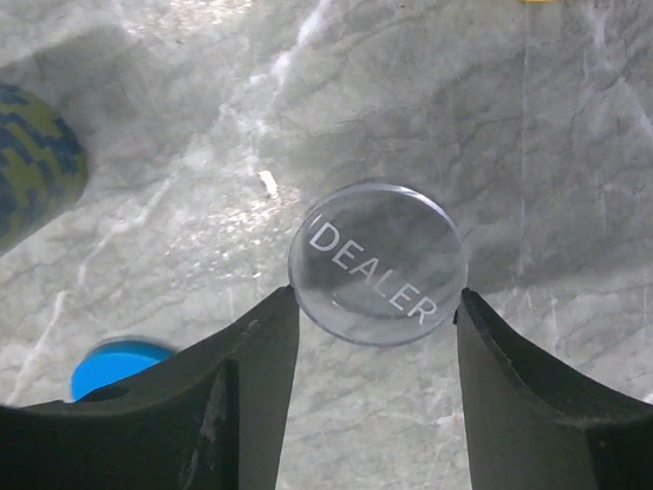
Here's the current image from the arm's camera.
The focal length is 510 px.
Give me the range from the camera to pixel (255, 89). Tell me briefly.
=> Pixel (255, 89) sits about 13.1cm away.
Give me the range from the camera to pixel (612, 249). Tell me briefly.
=> Pixel (612, 249) sits about 13.7cm away.
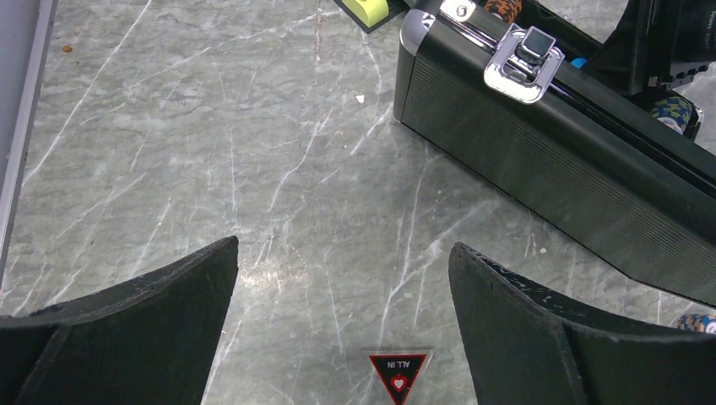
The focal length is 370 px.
Give me the range from the camera to pixel (322, 18). Tell me briefly.
=> Pixel (322, 18) sits about 43.0cm away.
Give me the range from the camera to pixel (418, 305). Tell me briefly.
=> Pixel (418, 305) sits about 35.5cm away.
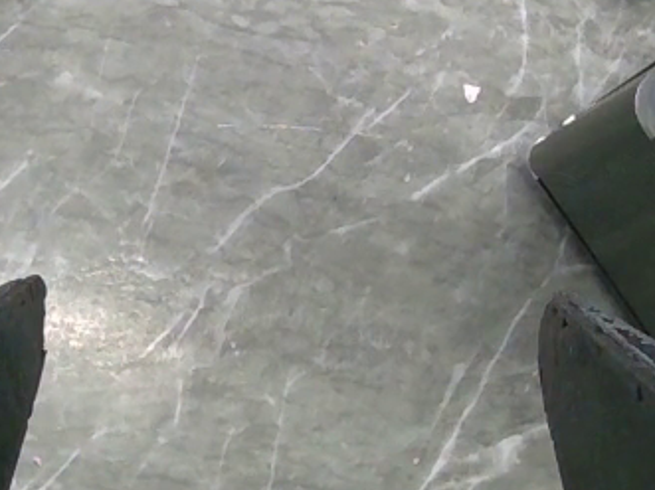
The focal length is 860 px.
Give me the range from the camera to pixel (436, 149). Tell me briefly.
=> Pixel (436, 149) sits about 43.9cm away.
Give me the range from the camera to pixel (123, 125). Tell me briefly.
=> Pixel (123, 125) sits about 40.2cm away.
